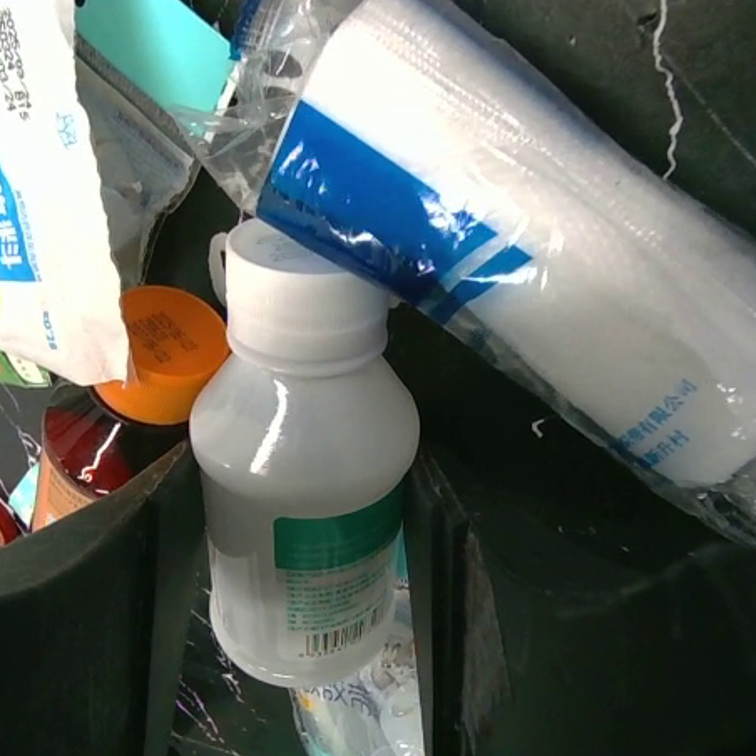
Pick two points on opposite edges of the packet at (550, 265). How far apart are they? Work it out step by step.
True size ≈ 3.4 cm
Edge pixels: (486, 359), (626, 155)
Size in the image = √((626 − 486)² + (359 − 155)²) = 247 px
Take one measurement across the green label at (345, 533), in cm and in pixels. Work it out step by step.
True size ≈ 2.6 cm
Edge pixels: (274, 553), (400, 518)
Size in the image = √((400 − 274)² + (553 − 518)²) = 131 px
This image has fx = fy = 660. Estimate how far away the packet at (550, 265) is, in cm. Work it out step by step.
Depth = focal length × true size ÷ size in the image = 660 × 3.4 ÷ 247 = 9.1 cm
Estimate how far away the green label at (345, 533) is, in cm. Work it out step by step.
Depth = focal length × true size ÷ size in the image = 660 × 2.6 ÷ 131 = 13.1 cm
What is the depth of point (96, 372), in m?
0.13
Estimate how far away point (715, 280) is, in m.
0.08
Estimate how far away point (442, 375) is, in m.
0.14
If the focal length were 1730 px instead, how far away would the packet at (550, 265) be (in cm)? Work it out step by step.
Depth = focal length × true size ÷ size in the image = 1730 × 3.4 ÷ 247 = 23.8 cm
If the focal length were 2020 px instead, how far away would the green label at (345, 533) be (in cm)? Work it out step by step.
Depth = focal length × true size ÷ size in the image = 2020 × 2.6 ÷ 131 = 40.1 cm
